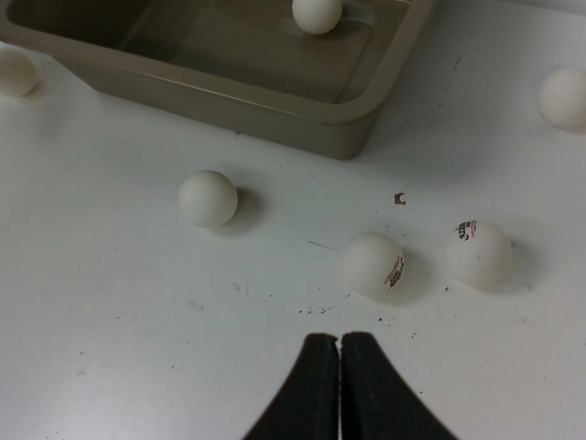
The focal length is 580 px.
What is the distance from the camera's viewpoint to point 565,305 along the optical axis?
344 mm

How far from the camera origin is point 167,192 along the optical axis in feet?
1.426

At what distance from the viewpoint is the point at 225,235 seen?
40.8 centimetres

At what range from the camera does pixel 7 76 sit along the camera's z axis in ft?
1.581

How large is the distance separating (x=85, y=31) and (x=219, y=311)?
0.876 feet

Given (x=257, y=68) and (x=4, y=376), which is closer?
(x=4, y=376)

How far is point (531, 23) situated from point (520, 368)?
10.93 inches

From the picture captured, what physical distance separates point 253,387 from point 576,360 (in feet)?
0.625

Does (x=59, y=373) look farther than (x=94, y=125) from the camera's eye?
No

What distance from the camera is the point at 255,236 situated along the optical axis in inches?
15.91

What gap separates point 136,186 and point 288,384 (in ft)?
1.220

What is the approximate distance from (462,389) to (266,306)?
13.1cm

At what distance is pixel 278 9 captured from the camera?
50.6cm

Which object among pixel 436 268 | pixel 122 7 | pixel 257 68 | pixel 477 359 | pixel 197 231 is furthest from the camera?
pixel 122 7

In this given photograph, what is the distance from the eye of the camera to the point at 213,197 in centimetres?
38.6

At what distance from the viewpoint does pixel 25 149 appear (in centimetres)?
47.8

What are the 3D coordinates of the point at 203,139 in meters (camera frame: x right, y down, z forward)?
(-0.069, -0.062, 0.453)

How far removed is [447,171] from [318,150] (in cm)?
9.2

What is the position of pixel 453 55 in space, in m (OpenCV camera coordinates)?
(0.126, -0.129, 0.453)

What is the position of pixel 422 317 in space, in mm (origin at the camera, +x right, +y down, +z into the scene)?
(80, 61, 356)

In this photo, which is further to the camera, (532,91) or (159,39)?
(159,39)

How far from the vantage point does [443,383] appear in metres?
0.335

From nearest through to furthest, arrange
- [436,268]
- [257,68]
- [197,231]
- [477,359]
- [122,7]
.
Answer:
[477,359] < [436,268] < [197,231] < [257,68] < [122,7]
